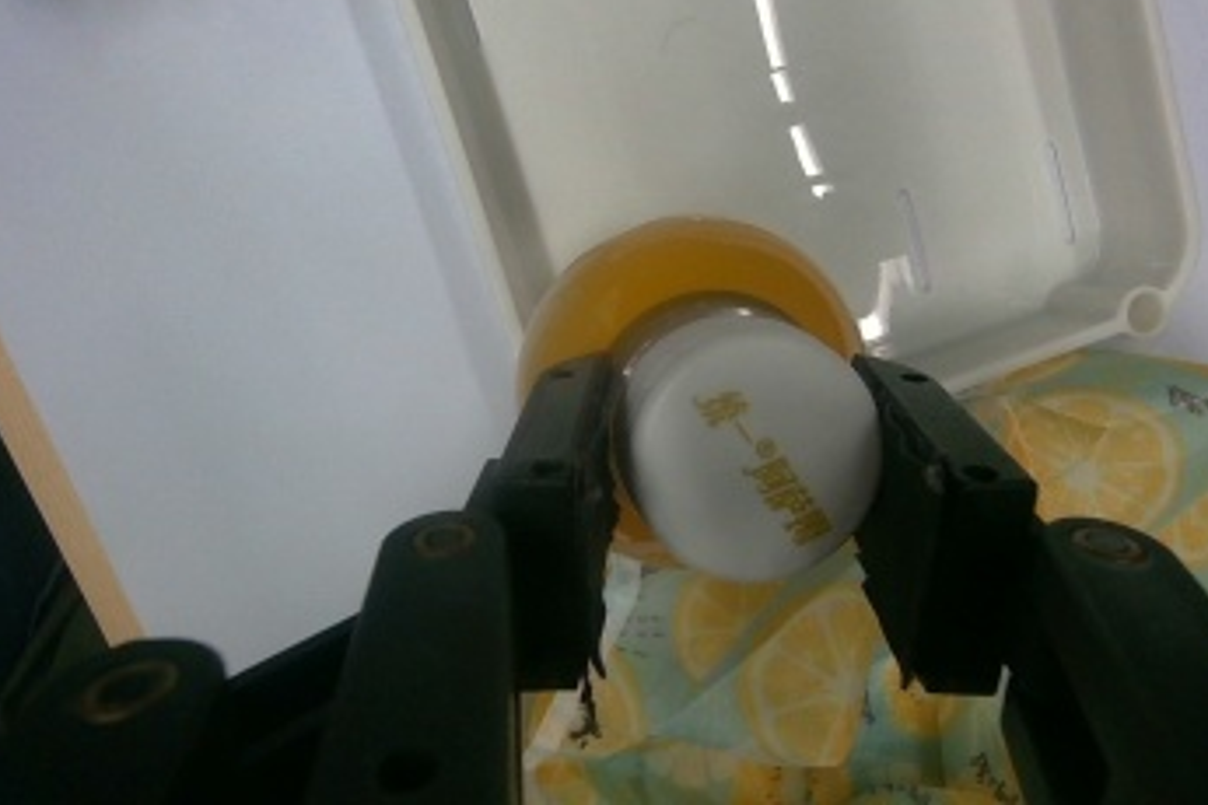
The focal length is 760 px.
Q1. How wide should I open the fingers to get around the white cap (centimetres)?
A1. 3.0 centimeters

